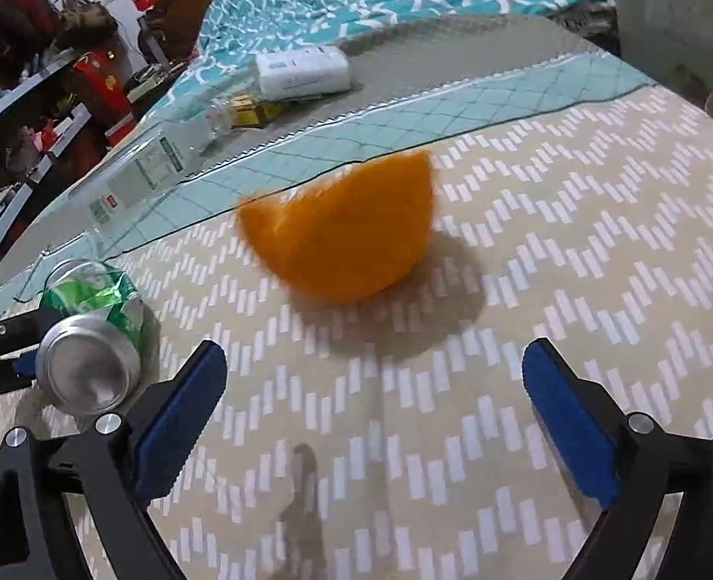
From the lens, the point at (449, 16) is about 38.7 cm away.
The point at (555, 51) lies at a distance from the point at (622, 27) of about 25.4 cm.
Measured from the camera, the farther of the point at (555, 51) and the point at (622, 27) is the point at (622, 27).
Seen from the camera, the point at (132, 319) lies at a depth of 18.6 cm.
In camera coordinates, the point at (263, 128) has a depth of 35.5 cm.
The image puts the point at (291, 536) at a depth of 11.6 cm.
